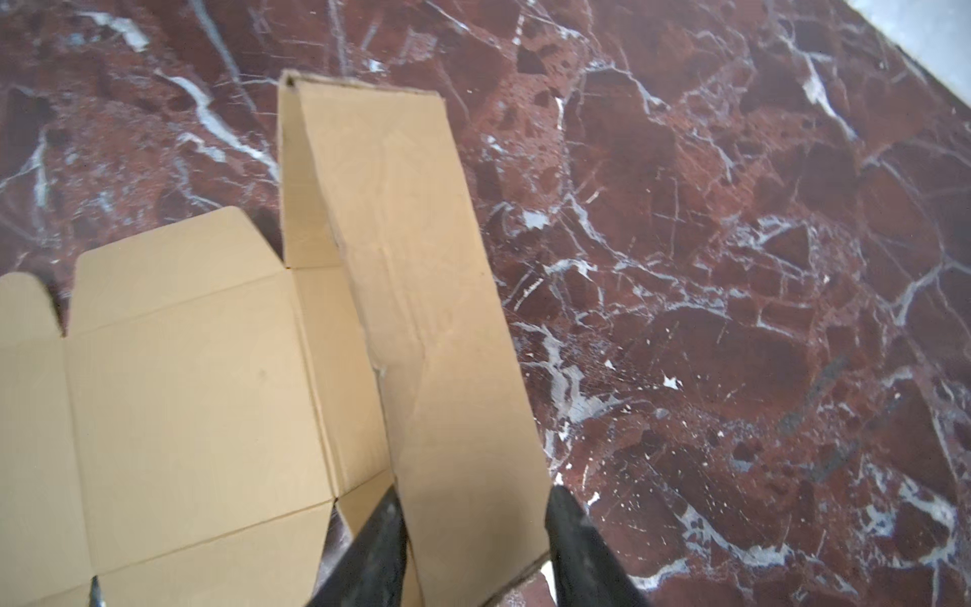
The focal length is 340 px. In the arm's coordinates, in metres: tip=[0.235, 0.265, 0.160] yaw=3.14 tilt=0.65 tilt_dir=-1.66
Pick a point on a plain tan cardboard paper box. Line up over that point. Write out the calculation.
Plain tan cardboard paper box: at (193, 424)
Where the gripper would land: (468, 501)
Error right in the image ≈ -0.166 m
Error up in the image ≈ 0.004 m
Image right, in the arm's axes = (cos(yaw), sin(yaw)) = (cos(3.14), sin(3.14)) = (-1.000, 0.002)
Image up, in the arm's axes = (-sin(yaw), cos(yaw)) = (-0.002, -1.000)
Move = error right · image right + error up · image up = -0.166 · (-1.000, 0.002) + 0.004 · (-0.002, -1.000) = (0.166, -0.004) m
Target = tip + move = (0.235, 0.265) + (0.166, -0.004) = (0.401, 0.261) m
Length of the move = √(0.166² + (-0.004)²) = 0.166 m
Lined up before moving (within 0.02 m)? 0.166 ≥ 0.02, so no
